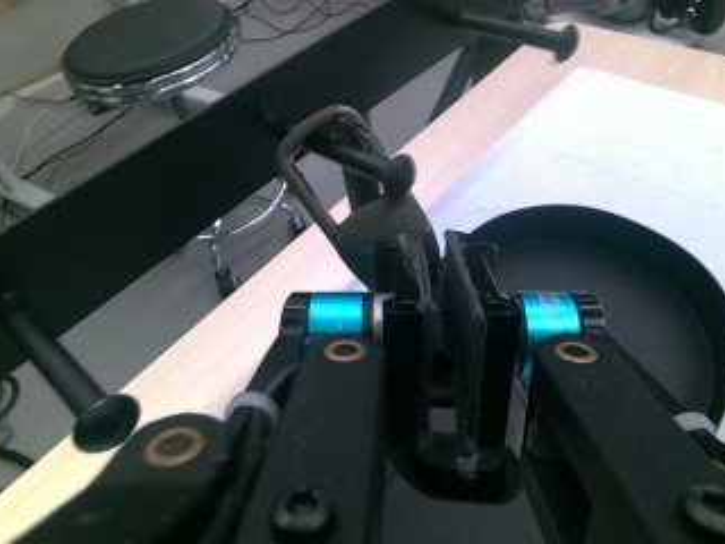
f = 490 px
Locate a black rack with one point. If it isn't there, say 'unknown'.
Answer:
(134, 216)
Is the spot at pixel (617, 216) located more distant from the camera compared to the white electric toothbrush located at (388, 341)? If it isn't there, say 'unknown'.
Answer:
unknown
